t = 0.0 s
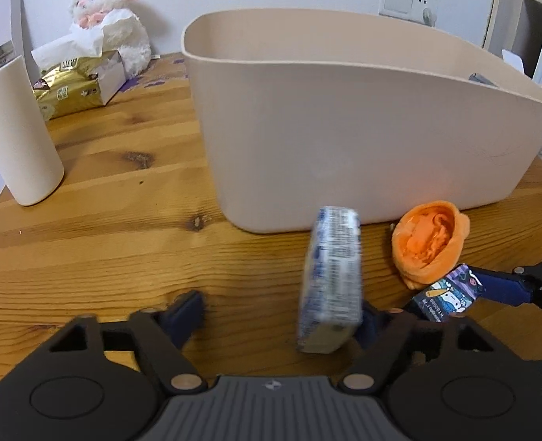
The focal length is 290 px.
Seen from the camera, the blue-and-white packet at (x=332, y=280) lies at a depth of 4.6 inches.
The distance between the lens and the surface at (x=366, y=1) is 19.5 inches.
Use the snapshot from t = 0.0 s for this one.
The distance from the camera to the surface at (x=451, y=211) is 6.2 inches.
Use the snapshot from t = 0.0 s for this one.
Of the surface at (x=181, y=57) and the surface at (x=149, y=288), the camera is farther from the surface at (x=181, y=57).
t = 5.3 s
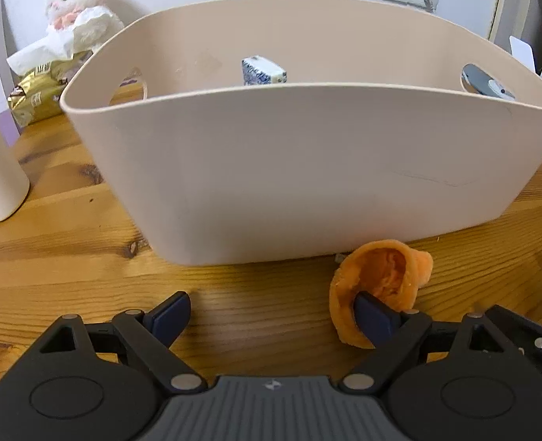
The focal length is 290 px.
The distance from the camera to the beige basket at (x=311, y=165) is 4.0 inches.
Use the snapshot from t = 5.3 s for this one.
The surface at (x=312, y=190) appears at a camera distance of 4.4 inches.
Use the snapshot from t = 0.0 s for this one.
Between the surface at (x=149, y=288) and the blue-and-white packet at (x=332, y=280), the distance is 4.4 inches.
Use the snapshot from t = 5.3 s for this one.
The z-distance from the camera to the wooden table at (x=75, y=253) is 7.1 inches.
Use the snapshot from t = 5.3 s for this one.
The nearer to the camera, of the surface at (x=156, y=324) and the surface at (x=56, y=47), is the surface at (x=156, y=324).
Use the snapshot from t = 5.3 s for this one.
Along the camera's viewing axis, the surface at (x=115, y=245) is 7.2 inches out.
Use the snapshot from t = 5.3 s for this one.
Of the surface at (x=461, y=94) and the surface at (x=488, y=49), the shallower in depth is the surface at (x=461, y=94).
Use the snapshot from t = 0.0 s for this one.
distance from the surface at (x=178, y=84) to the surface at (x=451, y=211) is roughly 14.9 inches
